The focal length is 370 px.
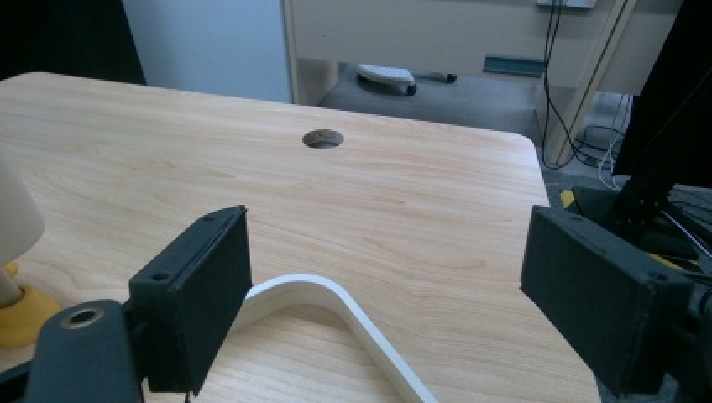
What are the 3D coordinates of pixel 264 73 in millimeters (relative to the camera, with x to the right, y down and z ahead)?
(-401, -567, 1609)

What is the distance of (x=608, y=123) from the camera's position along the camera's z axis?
1.786 meters

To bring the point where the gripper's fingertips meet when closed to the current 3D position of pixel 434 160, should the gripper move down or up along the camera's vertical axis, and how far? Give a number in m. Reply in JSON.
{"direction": "up", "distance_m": 0.052}

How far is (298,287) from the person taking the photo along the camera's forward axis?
0.236 metres

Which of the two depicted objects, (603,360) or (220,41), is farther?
(220,41)

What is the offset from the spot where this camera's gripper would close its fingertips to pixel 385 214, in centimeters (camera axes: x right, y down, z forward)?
(1.9, 0.5, 22.2)

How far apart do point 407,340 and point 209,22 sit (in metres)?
1.681

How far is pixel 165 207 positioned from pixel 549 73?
54.27 inches

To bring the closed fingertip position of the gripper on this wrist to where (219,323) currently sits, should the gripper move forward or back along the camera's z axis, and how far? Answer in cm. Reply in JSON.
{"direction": "back", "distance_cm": 3.3}

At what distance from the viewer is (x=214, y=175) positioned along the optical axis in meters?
0.378

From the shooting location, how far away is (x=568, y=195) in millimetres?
1353

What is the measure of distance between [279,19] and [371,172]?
4.276 feet

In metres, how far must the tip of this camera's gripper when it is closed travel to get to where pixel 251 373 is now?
0.159

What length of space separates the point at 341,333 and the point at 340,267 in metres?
0.056

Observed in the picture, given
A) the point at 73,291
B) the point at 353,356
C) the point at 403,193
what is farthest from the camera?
the point at 403,193

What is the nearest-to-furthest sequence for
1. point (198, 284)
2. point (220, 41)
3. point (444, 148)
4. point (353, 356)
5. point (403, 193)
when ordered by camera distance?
1. point (198, 284)
2. point (353, 356)
3. point (403, 193)
4. point (444, 148)
5. point (220, 41)

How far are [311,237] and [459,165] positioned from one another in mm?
190

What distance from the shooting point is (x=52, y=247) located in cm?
29.4

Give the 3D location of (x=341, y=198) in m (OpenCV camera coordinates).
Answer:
(-0.013, -0.002, 0.350)

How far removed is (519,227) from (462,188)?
0.068 meters

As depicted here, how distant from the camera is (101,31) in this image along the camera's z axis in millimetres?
1376

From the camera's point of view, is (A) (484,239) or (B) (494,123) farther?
(B) (494,123)

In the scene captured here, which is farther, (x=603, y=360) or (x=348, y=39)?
(x=348, y=39)

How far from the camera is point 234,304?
0.285ft

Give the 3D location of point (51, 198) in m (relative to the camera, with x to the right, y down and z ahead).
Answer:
(-0.288, -0.002, 0.343)

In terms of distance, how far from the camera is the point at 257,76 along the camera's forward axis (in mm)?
1626

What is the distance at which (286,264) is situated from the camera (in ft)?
0.933
